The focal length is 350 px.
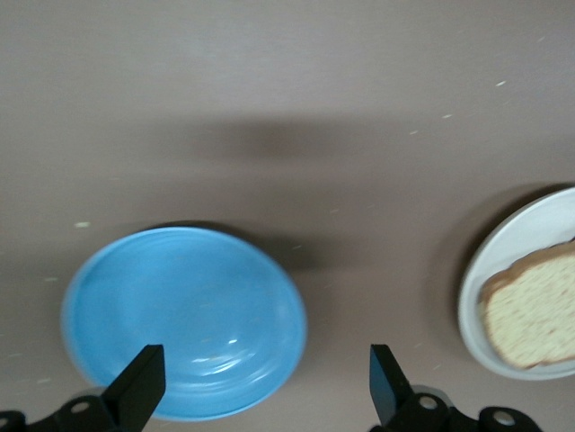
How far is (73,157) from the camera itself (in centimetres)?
26.8

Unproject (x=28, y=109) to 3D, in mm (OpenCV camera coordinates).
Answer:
(-193, -81, 254)

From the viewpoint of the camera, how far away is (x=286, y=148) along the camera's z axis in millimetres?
277

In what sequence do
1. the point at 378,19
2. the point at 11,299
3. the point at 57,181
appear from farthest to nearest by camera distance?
the point at 11,299
the point at 57,181
the point at 378,19

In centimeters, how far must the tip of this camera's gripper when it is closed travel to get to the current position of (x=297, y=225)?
14.8

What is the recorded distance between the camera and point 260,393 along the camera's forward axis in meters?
0.335

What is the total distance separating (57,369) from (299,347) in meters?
0.236

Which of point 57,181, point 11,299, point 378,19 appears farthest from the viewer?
point 11,299

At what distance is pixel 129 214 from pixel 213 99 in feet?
0.383

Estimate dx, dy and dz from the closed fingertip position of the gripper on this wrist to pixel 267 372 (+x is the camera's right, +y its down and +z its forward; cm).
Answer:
(-1.2, 8.4, 17.0)

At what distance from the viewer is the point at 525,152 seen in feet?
0.956

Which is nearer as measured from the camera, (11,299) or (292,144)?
(292,144)

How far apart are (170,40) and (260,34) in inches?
2.54

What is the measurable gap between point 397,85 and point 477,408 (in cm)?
36.3

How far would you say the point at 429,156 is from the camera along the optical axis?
0.287 meters

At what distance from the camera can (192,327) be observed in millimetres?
320

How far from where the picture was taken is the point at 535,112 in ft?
0.920

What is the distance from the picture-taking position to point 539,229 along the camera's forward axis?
309mm

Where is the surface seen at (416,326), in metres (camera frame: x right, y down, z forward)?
(0.126, 0.106, 0.346)

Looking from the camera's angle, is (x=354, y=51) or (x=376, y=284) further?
(x=376, y=284)

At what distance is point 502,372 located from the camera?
35.0cm

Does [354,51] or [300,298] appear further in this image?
[300,298]

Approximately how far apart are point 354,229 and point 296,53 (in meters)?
0.149

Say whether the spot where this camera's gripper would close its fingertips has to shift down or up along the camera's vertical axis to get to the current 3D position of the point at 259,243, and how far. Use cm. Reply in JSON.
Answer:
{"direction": "up", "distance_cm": 4.2}

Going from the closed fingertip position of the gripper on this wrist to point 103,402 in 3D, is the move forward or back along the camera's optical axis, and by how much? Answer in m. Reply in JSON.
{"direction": "back", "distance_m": 0.056}

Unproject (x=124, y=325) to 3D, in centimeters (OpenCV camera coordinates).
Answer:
(-15.1, 9.5, 31.3)

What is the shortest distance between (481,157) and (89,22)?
1.032 feet
